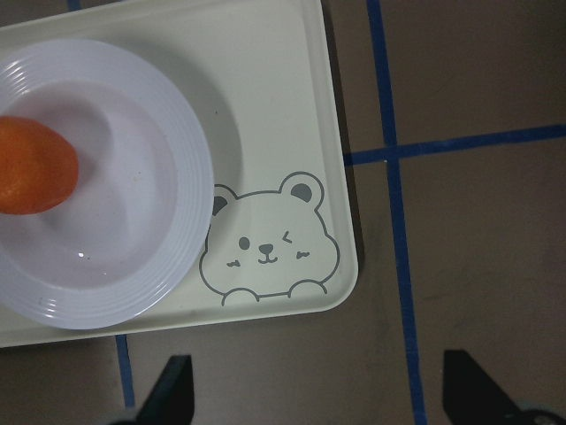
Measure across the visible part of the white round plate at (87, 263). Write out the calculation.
Real size ~ 22.3 cm
Edges: (107, 44), (107, 326)
Apparent size = 326 - 44 = 282 px
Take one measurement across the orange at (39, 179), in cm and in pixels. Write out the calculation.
Real size ~ 6.6 cm
Edges: (39, 123), (39, 212)
Apparent size = 212 - 123 = 89 px
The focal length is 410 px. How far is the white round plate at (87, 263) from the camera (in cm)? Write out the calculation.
Distance from the camera = focal length * real size / apparent size = 410 * 22.3 / 282 = 32.4 cm
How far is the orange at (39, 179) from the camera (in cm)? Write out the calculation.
Distance from the camera = focal length * real size / apparent size = 410 * 6.6 / 89 = 30.4 cm
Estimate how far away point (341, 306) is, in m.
0.331
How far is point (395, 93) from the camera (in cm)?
31.6
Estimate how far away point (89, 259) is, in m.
0.346
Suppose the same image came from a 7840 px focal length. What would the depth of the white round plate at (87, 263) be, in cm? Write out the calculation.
Distance from the camera = focal length * real size / apparent size = 7840 * 22.3 / 282 = 620.0 cm
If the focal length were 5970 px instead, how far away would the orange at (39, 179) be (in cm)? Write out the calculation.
Distance from the camera = focal length * real size / apparent size = 5970 * 6.6 / 89 = 442.7 cm
